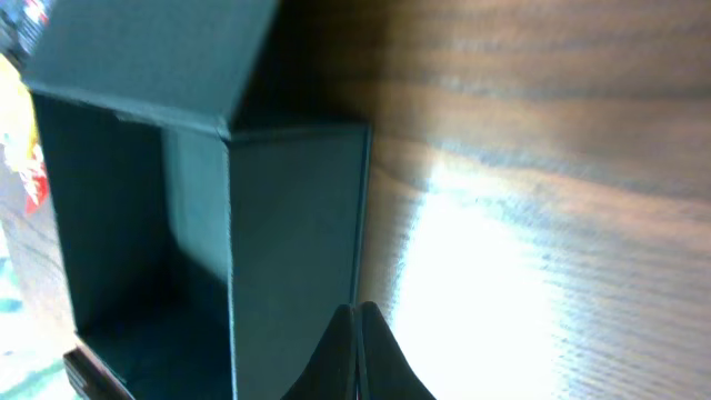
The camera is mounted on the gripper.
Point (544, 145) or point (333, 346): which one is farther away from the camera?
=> Point (544, 145)
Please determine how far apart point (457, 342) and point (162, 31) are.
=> 18.4 cm
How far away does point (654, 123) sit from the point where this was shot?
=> 11.2 cm
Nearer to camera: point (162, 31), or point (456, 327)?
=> Point (162, 31)
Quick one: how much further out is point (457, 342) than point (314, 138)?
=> 2.8 cm
